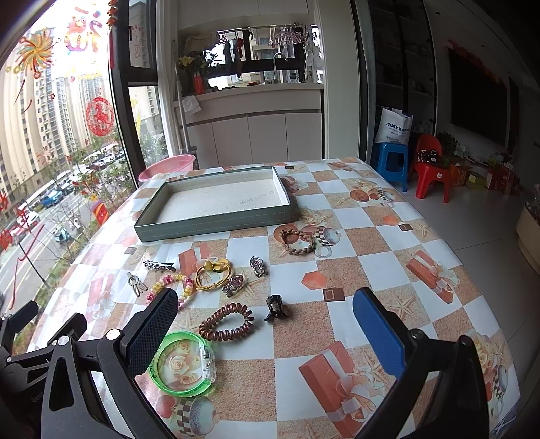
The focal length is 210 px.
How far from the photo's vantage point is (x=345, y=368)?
0.156 meters

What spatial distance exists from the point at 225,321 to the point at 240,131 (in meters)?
1.564

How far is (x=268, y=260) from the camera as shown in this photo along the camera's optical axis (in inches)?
11.48

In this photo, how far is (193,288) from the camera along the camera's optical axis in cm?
25.8

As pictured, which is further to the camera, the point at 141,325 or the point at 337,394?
the point at 337,394

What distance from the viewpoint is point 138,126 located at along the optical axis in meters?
1.138

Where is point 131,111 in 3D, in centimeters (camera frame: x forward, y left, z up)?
(98.5, 86.7, 77.7)

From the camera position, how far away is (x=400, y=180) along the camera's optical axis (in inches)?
60.07

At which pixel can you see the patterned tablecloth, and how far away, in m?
(371,237), 0.306 m

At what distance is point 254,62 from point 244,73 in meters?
0.151

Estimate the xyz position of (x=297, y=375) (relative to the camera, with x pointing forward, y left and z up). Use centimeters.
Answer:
(15.9, -3.1, -13.5)

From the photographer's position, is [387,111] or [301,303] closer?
[301,303]

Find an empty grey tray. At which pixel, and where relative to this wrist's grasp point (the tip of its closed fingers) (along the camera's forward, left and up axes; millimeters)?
(215, 223), offset (214, 83, 49)

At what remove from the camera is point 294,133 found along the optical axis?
4.930 feet

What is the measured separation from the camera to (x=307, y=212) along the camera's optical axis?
0.382 metres

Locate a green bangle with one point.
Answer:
(184, 366)

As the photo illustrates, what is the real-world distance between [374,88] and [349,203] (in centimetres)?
138.1

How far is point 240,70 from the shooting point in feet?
4.651

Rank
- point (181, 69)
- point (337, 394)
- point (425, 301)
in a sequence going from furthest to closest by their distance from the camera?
1. point (181, 69)
2. point (425, 301)
3. point (337, 394)

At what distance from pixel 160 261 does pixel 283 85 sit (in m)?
1.505

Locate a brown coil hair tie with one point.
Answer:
(226, 323)
